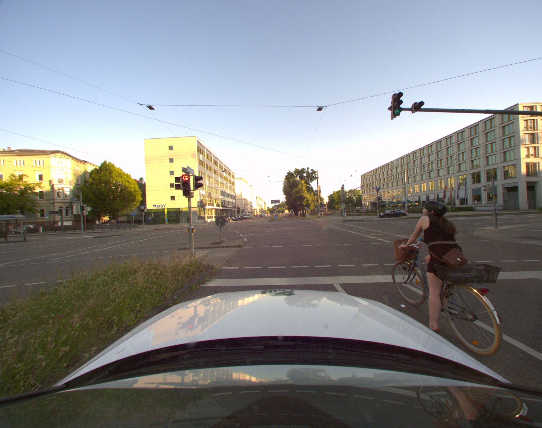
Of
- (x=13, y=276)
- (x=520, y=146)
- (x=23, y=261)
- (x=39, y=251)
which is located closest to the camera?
(x=13, y=276)

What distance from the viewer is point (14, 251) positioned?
13.5m

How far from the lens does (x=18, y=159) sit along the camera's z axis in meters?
42.8

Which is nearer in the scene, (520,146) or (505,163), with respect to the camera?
(520,146)

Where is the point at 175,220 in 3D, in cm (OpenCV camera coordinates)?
(-2481, 182, 5072)

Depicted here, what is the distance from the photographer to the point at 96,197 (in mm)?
43598

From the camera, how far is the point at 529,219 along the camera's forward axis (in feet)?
60.0

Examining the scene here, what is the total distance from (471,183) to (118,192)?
92132mm

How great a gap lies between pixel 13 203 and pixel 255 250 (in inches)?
2163

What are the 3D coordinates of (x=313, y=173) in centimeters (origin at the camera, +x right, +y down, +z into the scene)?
(1280, -1301, 6750)

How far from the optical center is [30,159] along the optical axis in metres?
43.3

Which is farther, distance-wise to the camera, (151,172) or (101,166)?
(151,172)

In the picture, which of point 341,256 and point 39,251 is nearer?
point 341,256

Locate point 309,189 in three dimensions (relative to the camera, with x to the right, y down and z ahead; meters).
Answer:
(12.00, -8.12, 69.90)

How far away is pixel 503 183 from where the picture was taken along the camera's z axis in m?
47.4

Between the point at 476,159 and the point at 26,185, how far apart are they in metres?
103

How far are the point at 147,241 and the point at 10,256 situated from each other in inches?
263

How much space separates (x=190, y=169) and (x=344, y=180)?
2211 cm

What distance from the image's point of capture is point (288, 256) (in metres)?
7.45

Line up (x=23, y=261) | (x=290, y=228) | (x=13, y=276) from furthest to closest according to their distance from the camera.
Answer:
(x=290, y=228)
(x=23, y=261)
(x=13, y=276)

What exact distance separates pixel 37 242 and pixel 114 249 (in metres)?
12.9

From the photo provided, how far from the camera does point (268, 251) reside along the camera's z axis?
28.2ft

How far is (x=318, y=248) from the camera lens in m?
8.95
